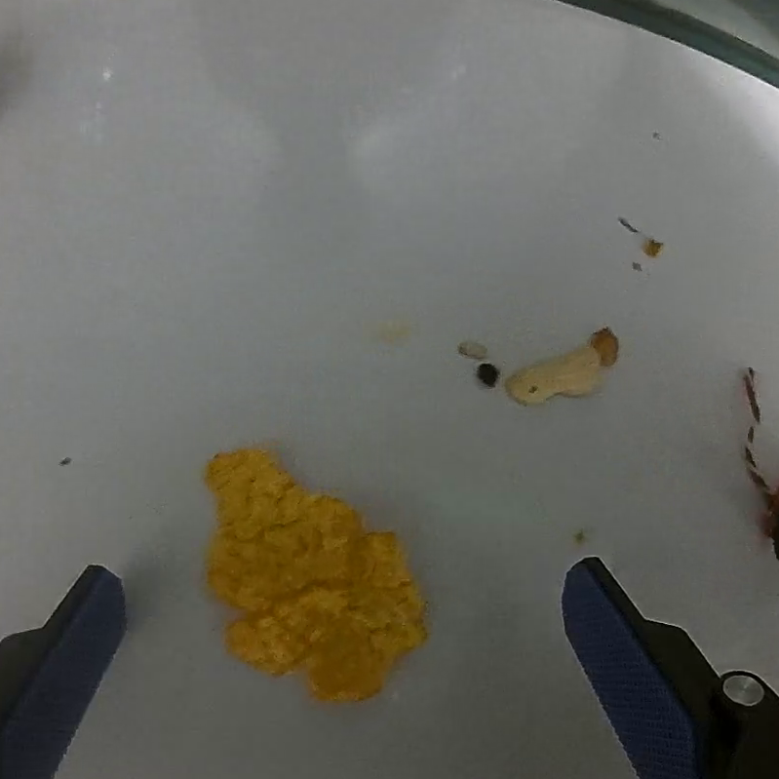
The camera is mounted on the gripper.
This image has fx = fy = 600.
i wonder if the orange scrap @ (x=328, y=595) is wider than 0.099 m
no

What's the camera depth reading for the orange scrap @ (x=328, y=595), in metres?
0.117 m

